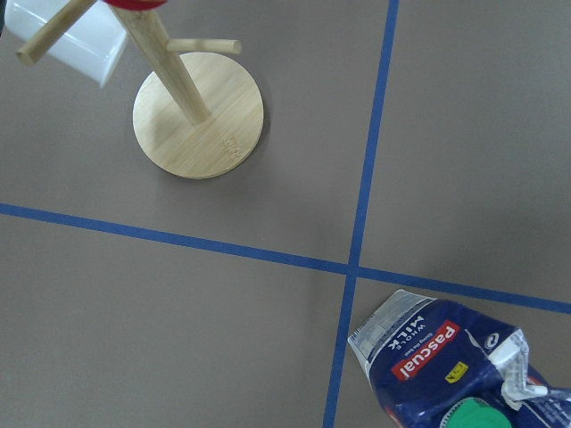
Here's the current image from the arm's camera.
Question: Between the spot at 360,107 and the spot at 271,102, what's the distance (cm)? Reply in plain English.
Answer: Straight-line distance, the spot at 360,107 to the spot at 271,102: 8.9 centimeters.

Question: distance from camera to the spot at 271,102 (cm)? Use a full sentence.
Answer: The depth of the spot at 271,102 is 41.3 centimeters.

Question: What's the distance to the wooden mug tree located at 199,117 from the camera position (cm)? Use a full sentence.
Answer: From the lens, the wooden mug tree located at 199,117 is about 38.6 centimeters away.

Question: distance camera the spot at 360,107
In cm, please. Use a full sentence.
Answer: The picture puts the spot at 360,107 at a depth of 41.1 centimeters.

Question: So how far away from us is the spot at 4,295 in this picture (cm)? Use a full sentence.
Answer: The depth of the spot at 4,295 is 39.5 centimeters.

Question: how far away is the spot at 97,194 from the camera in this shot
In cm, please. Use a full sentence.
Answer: The spot at 97,194 appears at a camera distance of 40.6 centimeters.

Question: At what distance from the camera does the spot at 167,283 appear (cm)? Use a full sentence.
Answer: The distance between the lens and the spot at 167,283 is 39.4 centimeters.

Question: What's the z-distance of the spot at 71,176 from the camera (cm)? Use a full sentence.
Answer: The spot at 71,176 lies at roughly 40.8 centimeters from the camera.

